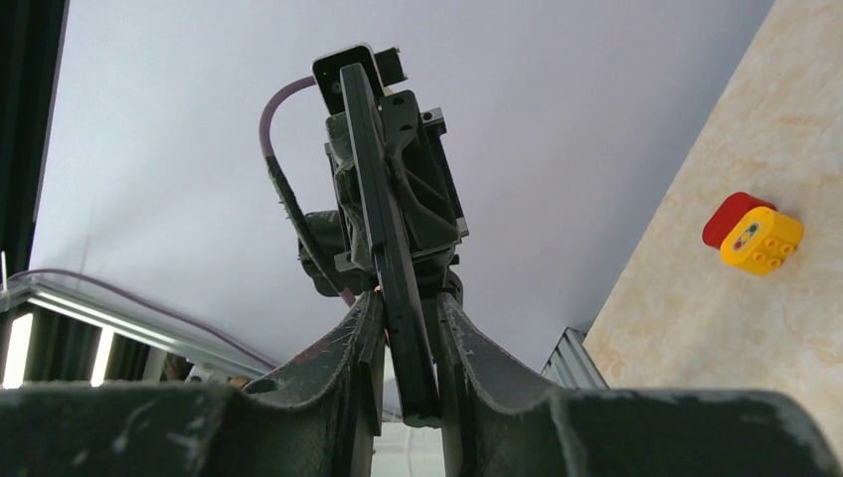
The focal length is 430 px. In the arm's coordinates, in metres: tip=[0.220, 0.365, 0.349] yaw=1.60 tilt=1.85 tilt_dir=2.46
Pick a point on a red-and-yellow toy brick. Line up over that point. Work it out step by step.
Red-and-yellow toy brick: at (757, 234)
Where the gripper would land: right of the image
Gap right in the image ≈ 0.129 m, ignoring height (the point only appears left of the landing spot because of the viewpoint)
Gap up in the image ≈ 0.247 m
Image right, in the arm's axes = (cos(yaw), sin(yaw)) = (cos(1.60), sin(1.60)) = (-0.029, 1.000)
Image up, in the arm's axes = (-sin(yaw), cos(yaw)) = (-1.000, -0.029)
Move = gap right * image right + gap up * image up = 0.129 * (-0.029, 1.000) + 0.247 * (-1.000, -0.029) = (-0.251, 0.122) m
Target = tip + move = (0.220, 0.365) + (-0.251, 0.122) = (-0.031, 0.487) m
Length of the move = sqrt((-0.251)^2 + 0.122^2) = 0.279 m
Lined up already (within 0.02 m)? 0.279 >= 0.02, so no
